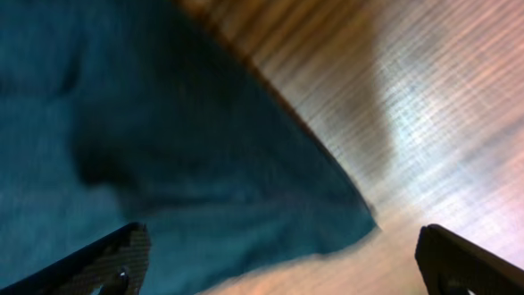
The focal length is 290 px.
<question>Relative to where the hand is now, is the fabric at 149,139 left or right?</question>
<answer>Left.</answer>
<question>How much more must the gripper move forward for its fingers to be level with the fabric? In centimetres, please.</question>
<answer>1.4 centimeters.</answer>
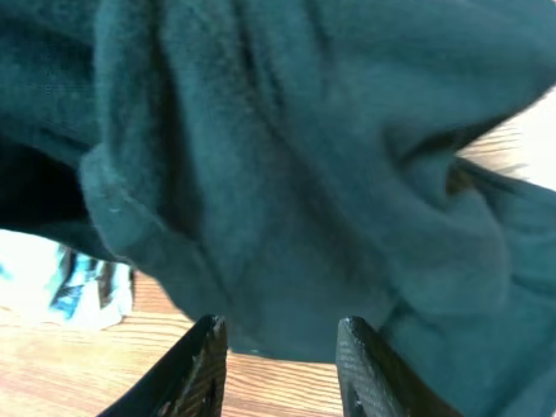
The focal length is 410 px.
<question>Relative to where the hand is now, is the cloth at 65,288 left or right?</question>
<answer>Left.</answer>
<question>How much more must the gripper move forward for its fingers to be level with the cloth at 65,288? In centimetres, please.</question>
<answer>26.3 centimeters.</answer>
